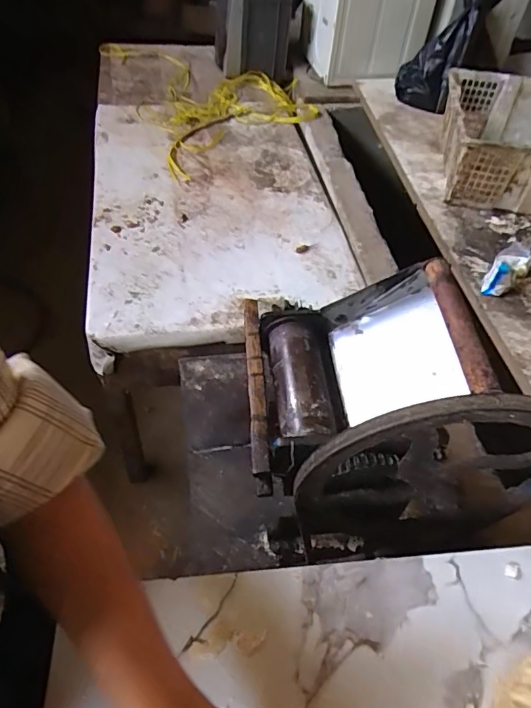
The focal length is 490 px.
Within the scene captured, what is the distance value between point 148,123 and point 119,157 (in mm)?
199

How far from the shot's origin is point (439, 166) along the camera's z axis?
3.997ft

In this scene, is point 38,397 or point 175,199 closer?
point 38,397

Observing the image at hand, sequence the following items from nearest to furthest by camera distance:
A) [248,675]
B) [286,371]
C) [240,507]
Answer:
[248,675], [286,371], [240,507]

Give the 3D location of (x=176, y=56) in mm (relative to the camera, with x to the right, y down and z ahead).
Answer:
(-296, -992, 1638)

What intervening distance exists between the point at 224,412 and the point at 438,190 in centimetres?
77.5

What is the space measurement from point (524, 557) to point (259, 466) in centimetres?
23.9

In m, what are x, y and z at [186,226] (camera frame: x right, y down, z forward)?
(-0.174, -0.279, 1.081)

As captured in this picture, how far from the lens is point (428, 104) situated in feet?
4.410

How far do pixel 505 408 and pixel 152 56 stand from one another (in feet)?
5.555

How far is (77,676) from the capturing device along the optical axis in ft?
1.124

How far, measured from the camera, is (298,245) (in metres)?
1.056

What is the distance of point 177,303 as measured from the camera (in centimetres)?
93.5

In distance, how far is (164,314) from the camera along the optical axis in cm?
91.3

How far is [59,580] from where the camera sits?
307 millimetres

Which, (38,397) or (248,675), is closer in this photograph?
(38,397)

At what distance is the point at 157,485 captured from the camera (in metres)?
1.290

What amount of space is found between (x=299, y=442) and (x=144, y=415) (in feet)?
3.235

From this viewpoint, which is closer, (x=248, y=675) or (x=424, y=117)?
(x=248, y=675)

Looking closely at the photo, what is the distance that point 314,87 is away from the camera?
1.526 metres

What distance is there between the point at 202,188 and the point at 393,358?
611 mm

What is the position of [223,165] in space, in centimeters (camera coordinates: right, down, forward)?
(-10.7, -48.4, 126.2)

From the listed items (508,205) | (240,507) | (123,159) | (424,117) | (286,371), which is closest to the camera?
(286,371)
